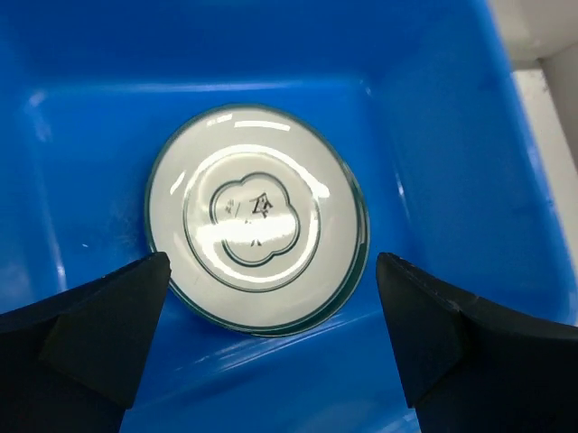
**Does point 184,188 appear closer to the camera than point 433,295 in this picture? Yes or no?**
no

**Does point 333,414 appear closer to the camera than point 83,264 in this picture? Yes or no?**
yes

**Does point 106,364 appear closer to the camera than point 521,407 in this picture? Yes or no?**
no

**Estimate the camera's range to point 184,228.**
25.4 cm

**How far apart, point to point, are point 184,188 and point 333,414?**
18.1 cm

